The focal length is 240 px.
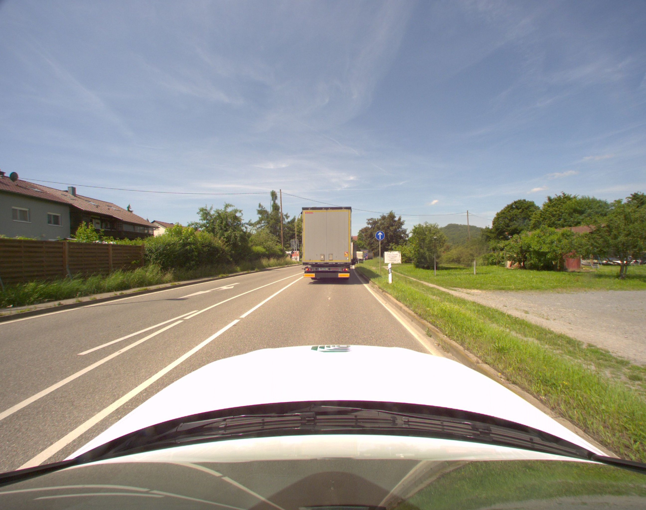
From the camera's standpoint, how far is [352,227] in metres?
12.3

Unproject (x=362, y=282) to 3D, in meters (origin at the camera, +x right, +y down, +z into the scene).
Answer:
(1.90, 1.59, 13.26)

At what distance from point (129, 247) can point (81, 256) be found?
2.45 metres

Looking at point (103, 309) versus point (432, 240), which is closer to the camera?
point (103, 309)

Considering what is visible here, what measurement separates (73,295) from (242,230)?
46.6ft

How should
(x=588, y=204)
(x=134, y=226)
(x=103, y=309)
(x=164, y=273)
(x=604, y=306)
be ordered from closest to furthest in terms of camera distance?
(x=103, y=309) → (x=604, y=306) → (x=164, y=273) → (x=134, y=226) → (x=588, y=204)

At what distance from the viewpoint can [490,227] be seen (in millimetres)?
59288

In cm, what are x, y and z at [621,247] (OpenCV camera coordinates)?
(1761, -33, 1447)

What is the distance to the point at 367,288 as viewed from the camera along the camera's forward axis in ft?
36.2

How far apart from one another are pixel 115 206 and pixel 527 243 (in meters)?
51.8

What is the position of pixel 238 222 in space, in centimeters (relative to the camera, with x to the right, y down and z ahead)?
(-854, -293, 2313)

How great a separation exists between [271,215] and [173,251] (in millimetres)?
33085

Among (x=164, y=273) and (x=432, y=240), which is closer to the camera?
(x=164, y=273)

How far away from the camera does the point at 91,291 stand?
30.2ft

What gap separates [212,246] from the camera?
699 inches

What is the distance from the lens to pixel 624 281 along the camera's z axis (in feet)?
44.3

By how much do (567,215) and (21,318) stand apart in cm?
5890

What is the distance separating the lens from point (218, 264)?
1929 cm

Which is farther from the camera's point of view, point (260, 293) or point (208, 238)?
point (208, 238)

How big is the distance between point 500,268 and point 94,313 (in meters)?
27.1

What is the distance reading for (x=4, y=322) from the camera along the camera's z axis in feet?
18.9

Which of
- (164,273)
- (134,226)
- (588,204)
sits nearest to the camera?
(164,273)

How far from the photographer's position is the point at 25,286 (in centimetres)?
740
